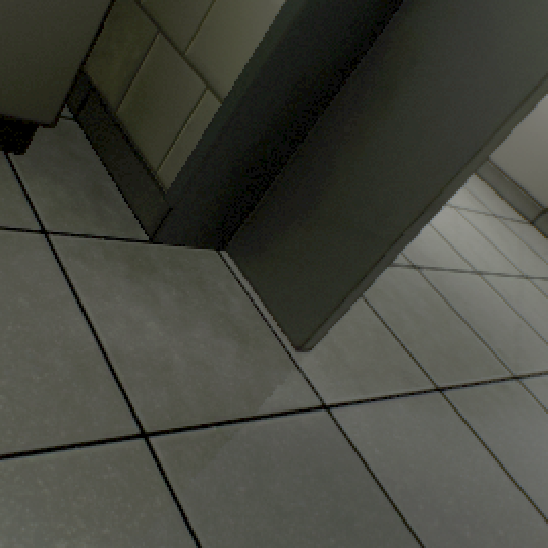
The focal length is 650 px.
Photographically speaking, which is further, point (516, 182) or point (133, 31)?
point (516, 182)

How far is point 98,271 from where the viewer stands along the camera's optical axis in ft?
4.31

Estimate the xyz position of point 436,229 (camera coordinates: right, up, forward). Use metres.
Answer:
(0.68, 0.20, 2.98)

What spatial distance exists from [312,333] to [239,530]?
0.56m

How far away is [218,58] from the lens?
1.42 meters

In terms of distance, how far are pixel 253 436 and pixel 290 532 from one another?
0.19m

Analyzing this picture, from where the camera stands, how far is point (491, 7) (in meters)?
1.28

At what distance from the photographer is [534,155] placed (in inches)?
166

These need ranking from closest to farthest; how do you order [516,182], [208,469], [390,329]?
[208,469]
[390,329]
[516,182]

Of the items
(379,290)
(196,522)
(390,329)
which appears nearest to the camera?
(196,522)

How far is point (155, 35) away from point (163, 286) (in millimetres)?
632

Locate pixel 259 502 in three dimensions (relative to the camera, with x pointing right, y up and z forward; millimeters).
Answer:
(-32, -387, 1115)

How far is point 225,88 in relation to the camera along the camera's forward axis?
1406 millimetres

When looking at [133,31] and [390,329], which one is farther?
[390,329]

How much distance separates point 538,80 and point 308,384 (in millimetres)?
742

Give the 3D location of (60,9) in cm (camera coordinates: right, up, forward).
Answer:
(-42, 52, 122)

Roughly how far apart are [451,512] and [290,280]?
23.6 inches

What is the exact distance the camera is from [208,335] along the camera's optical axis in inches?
54.4

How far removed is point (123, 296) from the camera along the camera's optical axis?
1.30 metres

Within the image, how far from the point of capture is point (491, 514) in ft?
5.00

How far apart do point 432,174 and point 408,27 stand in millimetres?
315

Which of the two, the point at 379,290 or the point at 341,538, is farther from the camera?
the point at 379,290

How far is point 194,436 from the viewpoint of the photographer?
3.72 ft
